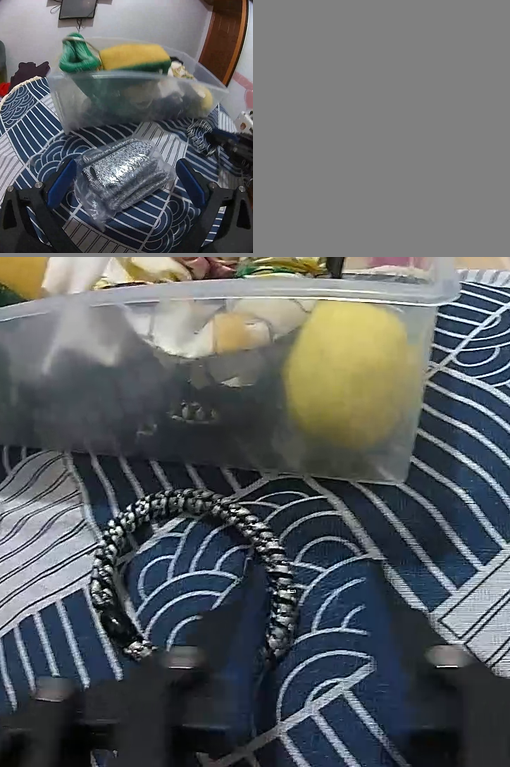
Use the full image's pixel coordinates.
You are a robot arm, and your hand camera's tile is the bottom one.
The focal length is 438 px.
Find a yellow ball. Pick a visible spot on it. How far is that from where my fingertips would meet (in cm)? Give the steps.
Where the fingertips would meet: at (312, 591), depth ≈ 12.9 cm
Yellow ball: at (349, 382), depth ≈ 10.7 cm
Forward = object depth − fingertip depth = 10.7 − 12.9 = -2.2 cm
Right of the fingertips ≈ 0.9 cm
Down from the fingertips ≈ -5.8 cm
Total distance = √(forward² + right² + down²) = √((-2.2)² + 0.9² + (-5.8)²) = 6.3 cm
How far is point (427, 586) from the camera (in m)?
0.119
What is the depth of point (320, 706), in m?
0.103
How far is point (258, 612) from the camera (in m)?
0.096
